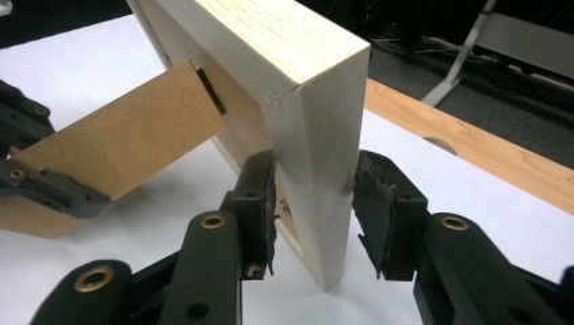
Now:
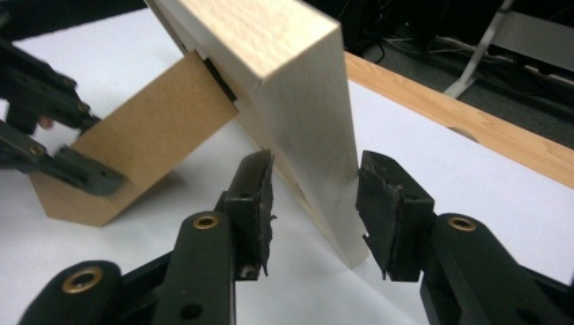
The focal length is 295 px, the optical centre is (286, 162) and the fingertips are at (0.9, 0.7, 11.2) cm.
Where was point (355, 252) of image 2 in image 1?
[332, 272]
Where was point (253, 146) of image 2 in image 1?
[228, 161]
